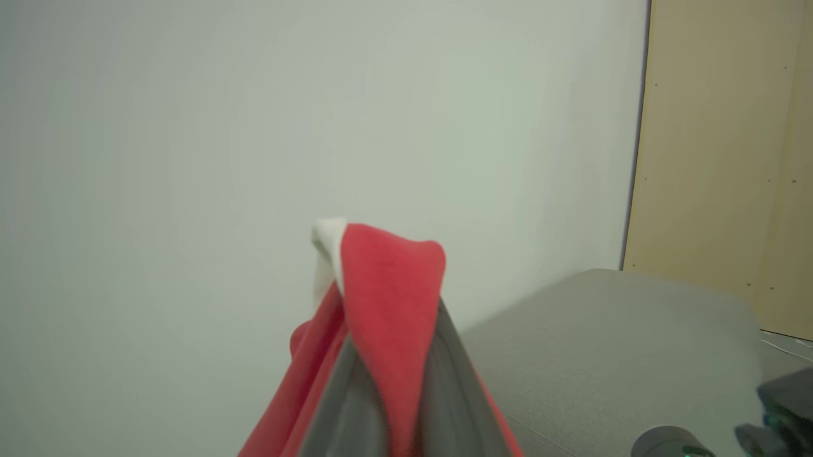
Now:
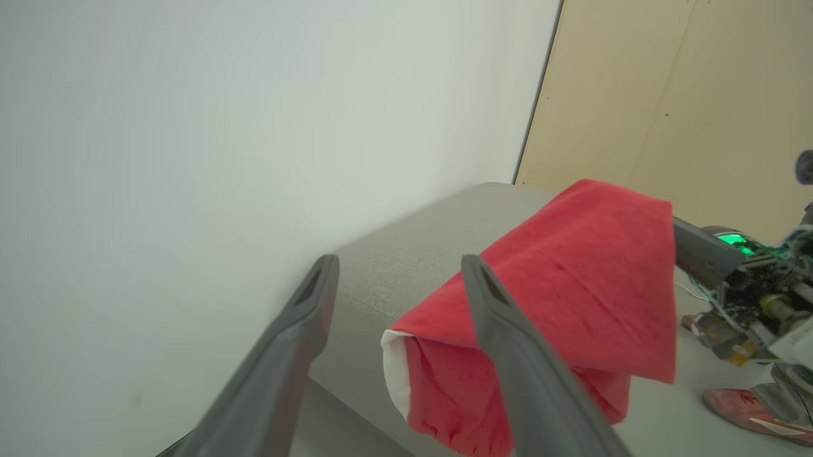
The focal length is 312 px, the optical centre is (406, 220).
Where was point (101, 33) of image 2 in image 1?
[302, 200]
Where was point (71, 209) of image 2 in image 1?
[274, 312]
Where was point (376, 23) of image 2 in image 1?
[470, 154]
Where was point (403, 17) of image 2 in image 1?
[491, 143]
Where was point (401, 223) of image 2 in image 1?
[503, 316]
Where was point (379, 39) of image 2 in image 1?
[473, 164]
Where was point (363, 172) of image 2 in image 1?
[465, 270]
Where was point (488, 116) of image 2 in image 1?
[581, 204]
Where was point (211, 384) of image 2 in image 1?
out of view
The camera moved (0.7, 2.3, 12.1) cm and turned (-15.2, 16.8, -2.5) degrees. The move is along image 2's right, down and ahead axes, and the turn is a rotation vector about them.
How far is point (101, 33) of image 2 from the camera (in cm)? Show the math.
Match in image 1: (302, 200)
Lens distortion: too large to triangulate
Depth by eye ~ 30.0 cm
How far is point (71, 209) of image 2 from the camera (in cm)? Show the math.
Match in image 1: (274, 312)
Lens distortion: too large to triangulate
Depth by eye ~ 32.5 cm
